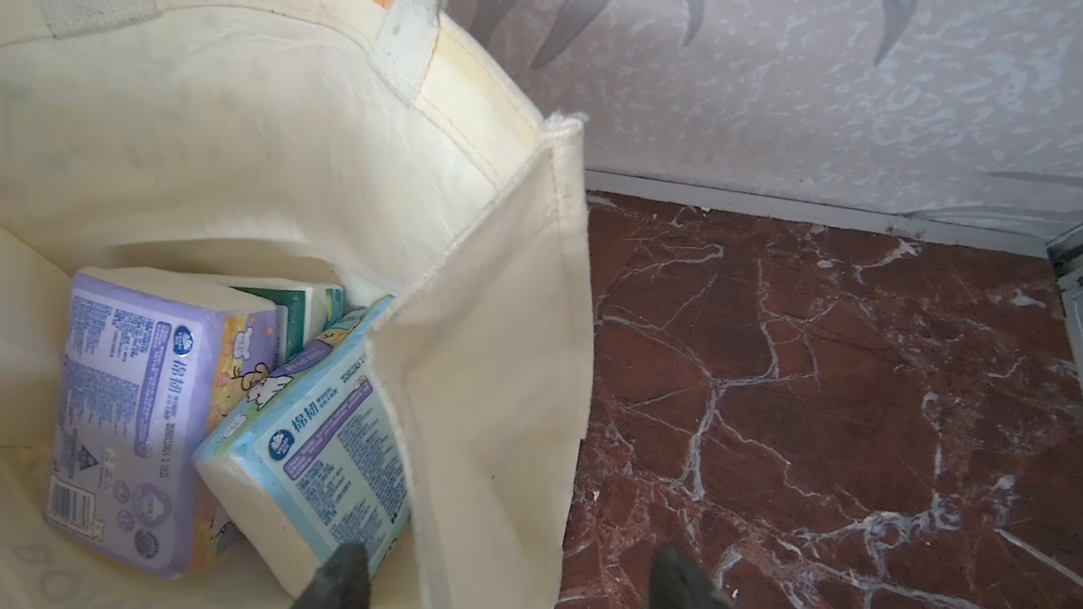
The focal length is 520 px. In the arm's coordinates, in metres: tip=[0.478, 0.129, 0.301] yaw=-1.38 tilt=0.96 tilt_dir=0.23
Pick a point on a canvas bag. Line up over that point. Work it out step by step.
Canvas bag: pixel (182, 101)
Going straight down, the gripper lands at: (529, 569)
Gap right in the picture ≈ -0.166 m
Gap up in the picture ≈ 0.188 m
Picture right, in the arm's axes = (cos(yaw), sin(yaw)) = (cos(-1.38), sin(-1.38)) = (0.190, -0.982)
Picture up, in the arm's axes = (-sin(yaw), cos(yaw)) = (0.982, 0.190)
Move = gap right × picture right + gap up × picture up = -0.166 × (0.190, -0.982) + 0.188 × (0.982, 0.190) = (0.153, 0.199) m
Goal = tip + move = (0.478, 0.129) + (0.153, 0.199) = (0.631, 0.328) m
Distance to move = √(0.153² + 0.199²) = 0.251 m
Lined up before the move (within 0.02 m)? 0.251 ≥ 0.02, so no
